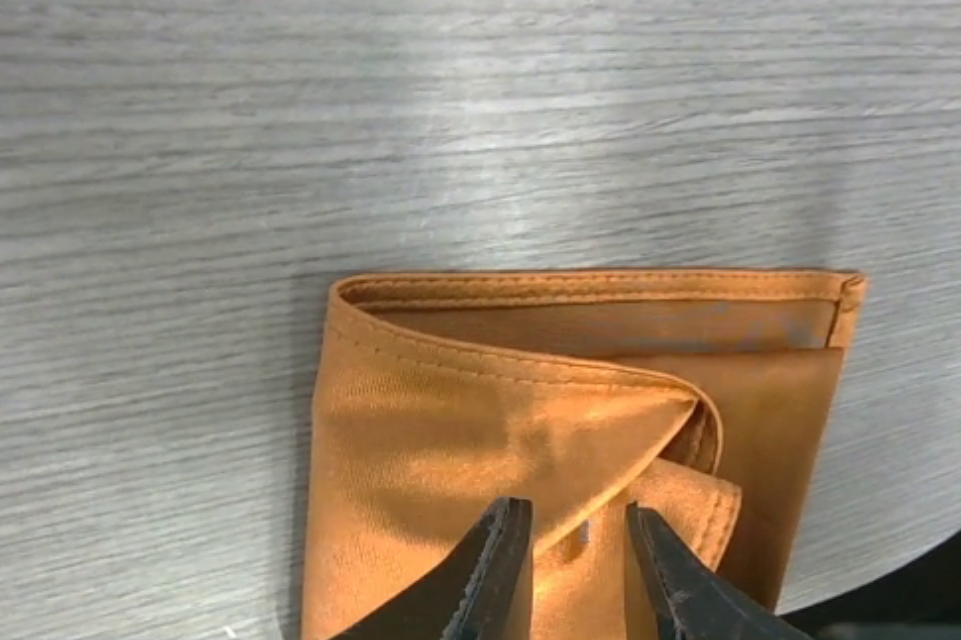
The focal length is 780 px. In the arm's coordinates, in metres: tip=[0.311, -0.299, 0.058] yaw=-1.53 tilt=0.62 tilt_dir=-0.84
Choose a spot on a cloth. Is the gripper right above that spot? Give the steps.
Cloth: at (587, 395)
Going straight down, the gripper lands at: (535, 473)
Gap right in the image ≈ 0.013 m
Gap up in the image ≈ 0.014 m
Image right, in the arm's axes = (cos(yaw), sin(yaw)) = (cos(-1.53), sin(-1.53)) = (0.041, -0.999)
Image up, in the arm's axes = (-sin(yaw), cos(yaw)) = (0.999, 0.041)
Move = gap right × image right + gap up × image up = 0.013 × (0.041, -0.999) + 0.014 × (0.999, 0.041) = (0.015, -0.012) m
New position = tip + move = (0.311, -0.299) + (0.015, -0.012) = (0.326, -0.311) m
Distance to move = √(0.015² + (-0.012)²) = 0.019 m
Lined up (within 0.02 m)? 0.019 < 0.02, so yes
